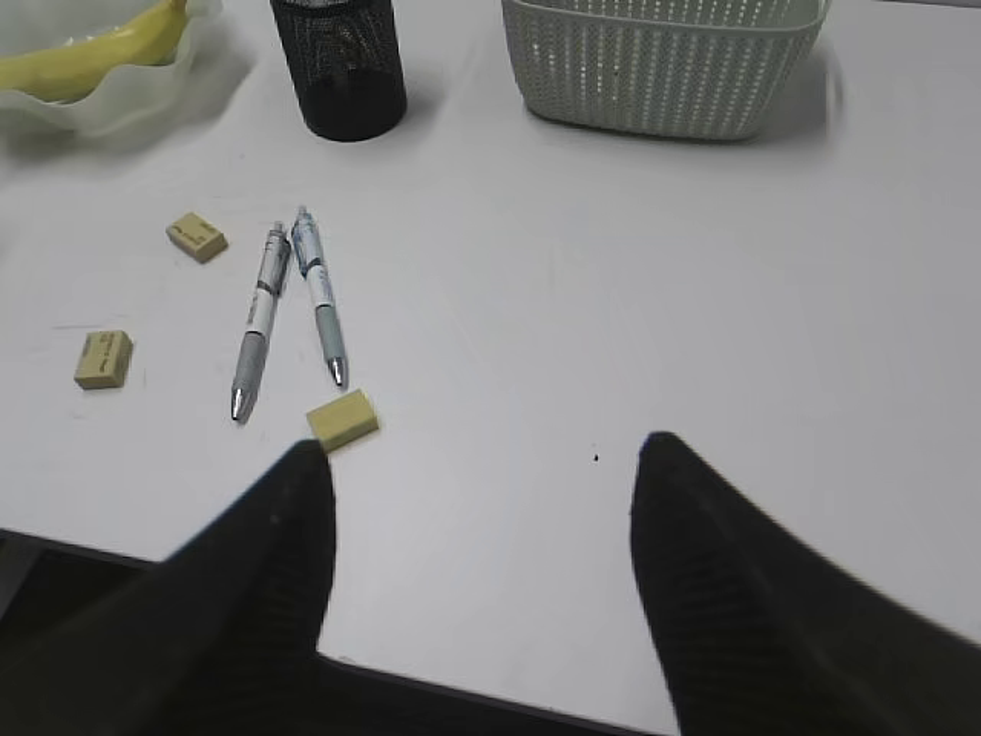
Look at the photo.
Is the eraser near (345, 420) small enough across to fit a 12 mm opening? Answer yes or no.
no

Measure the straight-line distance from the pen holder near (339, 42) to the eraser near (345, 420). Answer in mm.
Roughly 241 mm.

